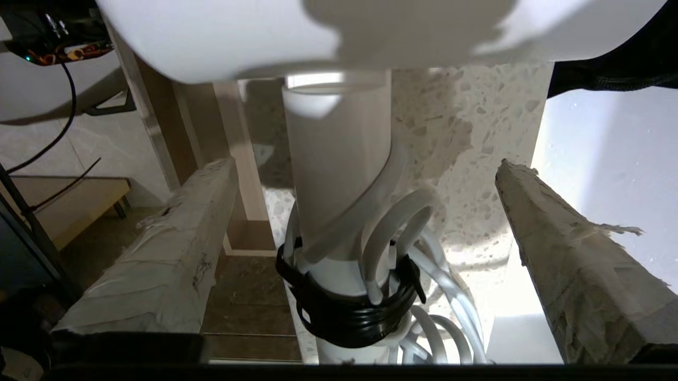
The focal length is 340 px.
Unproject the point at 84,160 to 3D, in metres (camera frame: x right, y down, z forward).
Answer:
(-0.836, -0.111, 1.097)

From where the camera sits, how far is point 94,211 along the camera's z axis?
3.276 ft

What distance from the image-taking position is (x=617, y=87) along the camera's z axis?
0.23 m

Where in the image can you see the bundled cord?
[418, 296]

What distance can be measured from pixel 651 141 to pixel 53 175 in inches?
58.38

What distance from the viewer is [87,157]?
1.09m

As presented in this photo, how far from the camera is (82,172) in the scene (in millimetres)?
1118

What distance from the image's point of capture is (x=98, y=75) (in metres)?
0.72

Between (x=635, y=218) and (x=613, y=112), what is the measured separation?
0.371 ft

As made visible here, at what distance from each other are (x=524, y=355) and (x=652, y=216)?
0.587 feet

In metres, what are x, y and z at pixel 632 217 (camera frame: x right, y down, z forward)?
(0.273, 0.022, 0.315)

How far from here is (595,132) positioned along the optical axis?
27.9 centimetres

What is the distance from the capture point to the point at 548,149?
286 millimetres

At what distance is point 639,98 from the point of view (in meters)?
0.27
